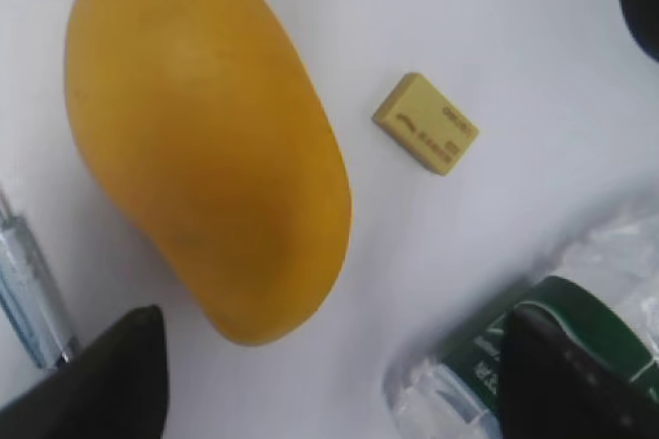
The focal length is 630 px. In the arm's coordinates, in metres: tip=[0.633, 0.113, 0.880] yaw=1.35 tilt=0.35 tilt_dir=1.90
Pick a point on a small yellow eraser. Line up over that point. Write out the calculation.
Small yellow eraser: pixel (416, 116)
Going straight down, the gripper lands at: (270, 269)
Gap right in the picture ≈ 0.060 m
Gap up in the picture ≈ 0.037 m
Picture right, in the arm's axes = (cos(yaw), sin(yaw)) = (cos(1.35), sin(1.35)) = (0.219, 0.976)
Picture up, in the arm's axes = (-sin(yaw), cos(yaw)) = (-0.976, 0.219)
Move = gap right * picture right + gap up * picture up = 0.060 * (0.219, 0.976) + 0.037 * (-0.976, 0.219) = (-0.023, 0.067) m
New position = tip + move = (0.633, 0.113) + (-0.023, 0.067) = (0.610, 0.180) m
Length of the move = sqrt((-0.023)^2 + 0.067^2) = 0.071 m
Lined up to begin with (within 0.02 m)? 0.071 >= 0.02, so no
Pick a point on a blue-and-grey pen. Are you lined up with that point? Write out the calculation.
Blue-and-grey pen: pixel (14, 266)
Going straight down, the gripper lands at: (270, 269)
Gap right in the picture ≈ -0.068 m
Gap up in the picture ≈ -0.006 m
Picture right, in the arm's axes = (cos(yaw), sin(yaw)) = (cos(1.35), sin(1.35)) = (0.219, 0.976)
Picture up, in the arm's axes = (-sin(yaw), cos(yaw)) = (-0.976, 0.219)
Move = gap right * picture right + gap up * picture up = -0.068 * (0.219, 0.976) + (-0.006) * (-0.976, 0.219) = (-0.009, -0.068) m
New position = tip + move = (0.633, 0.113) + (-0.009, -0.068) = (0.624, 0.045) m
Length of the move = sqrt((-0.009)^2 + (-0.068)^2) = 0.069 m
Lined up (within 0.02 m)? 0.069 >= 0.02, so no
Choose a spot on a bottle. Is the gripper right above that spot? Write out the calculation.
Bottle: pixel (637, 292)
Going straight down, the gripper lands at: (270, 269)
Gap right in the picture ≈ 0.128 m
Gap up in the picture ≈ -0.021 m
Picture right, in the arm's axes = (cos(yaw), sin(yaw)) = (cos(1.35), sin(1.35)) = (0.219, 0.976)
Picture up, in the arm's axes = (-sin(yaw), cos(yaw)) = (-0.976, 0.219)
Move = gap right * picture right + gap up * picture up = 0.128 * (0.219, 0.976) + (-0.021) * (-0.976, 0.219) = (0.049, 0.120) m
New position = tip + move = (0.633, 0.113) + (0.049, 0.120) = (0.682, 0.233) m
Length of the move = sqrt(0.049^2 + 0.120^2) = 0.130 m
Lined up (within 0.02 m)? 0.130 >= 0.02, so no
